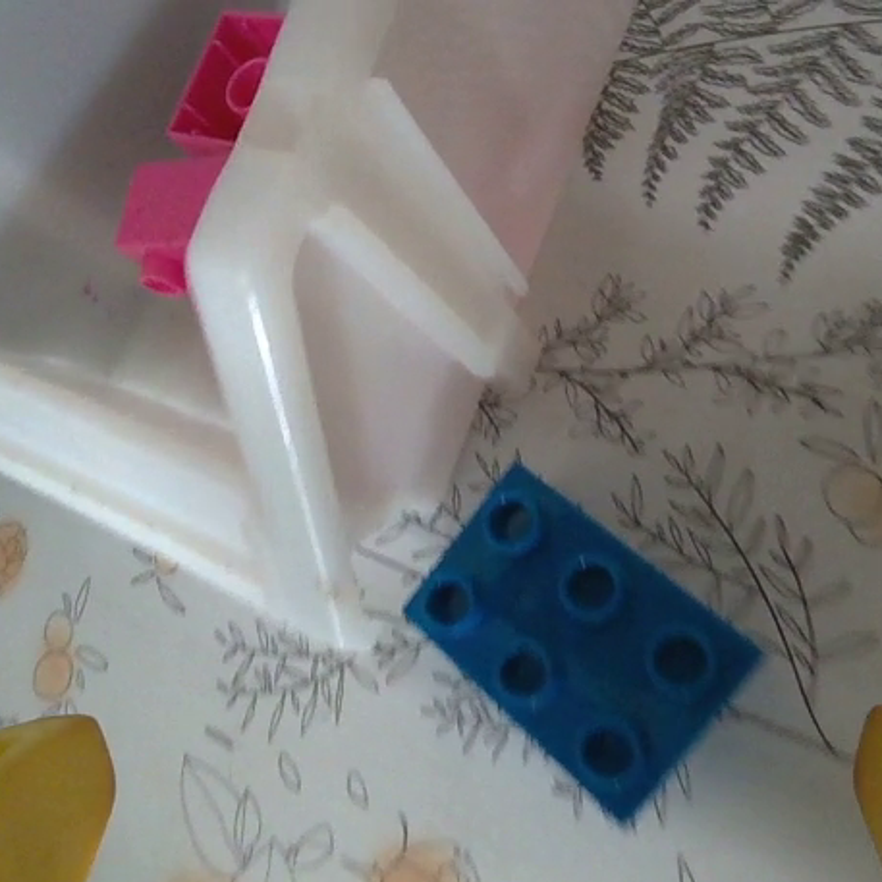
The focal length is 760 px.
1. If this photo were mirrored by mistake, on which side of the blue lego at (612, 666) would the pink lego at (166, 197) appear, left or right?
right
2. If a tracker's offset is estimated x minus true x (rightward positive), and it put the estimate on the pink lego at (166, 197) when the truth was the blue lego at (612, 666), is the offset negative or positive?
negative
